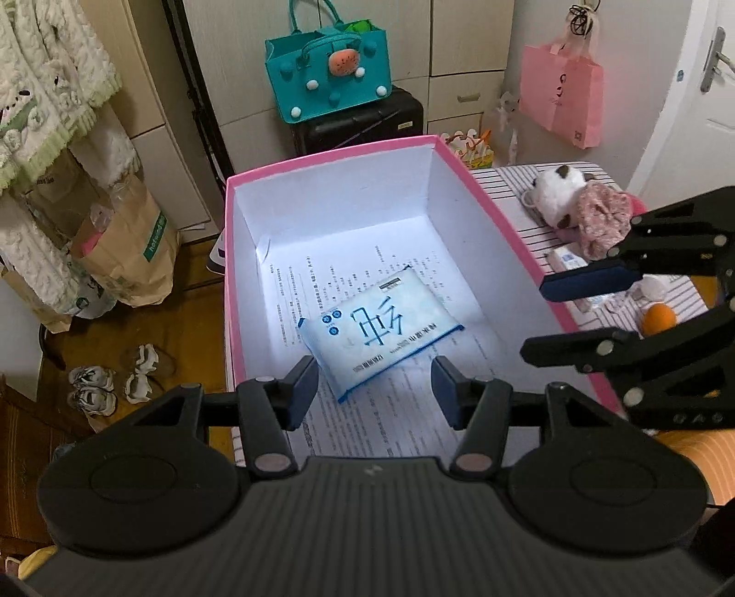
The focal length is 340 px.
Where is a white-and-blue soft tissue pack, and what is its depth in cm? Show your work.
Location: (377, 333)
Edge pixels: (358, 293), (400, 362)
Size in the image = sqrt((400 - 358)^2 + (362 - 293)^2) = 81 px
Physical size ≈ 7.0 cm
Distance from the camera = focal length * physical size / size in the image = 340 * 7.0 / 81 = 29.4 cm
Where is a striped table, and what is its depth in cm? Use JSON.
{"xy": [508, 190], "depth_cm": 41.1}
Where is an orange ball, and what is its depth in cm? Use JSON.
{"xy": [658, 318], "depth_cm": 26.3}
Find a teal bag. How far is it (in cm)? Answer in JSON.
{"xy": [329, 69], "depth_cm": 66.8}
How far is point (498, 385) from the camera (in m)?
0.096
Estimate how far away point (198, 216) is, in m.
1.153
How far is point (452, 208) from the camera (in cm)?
30.9
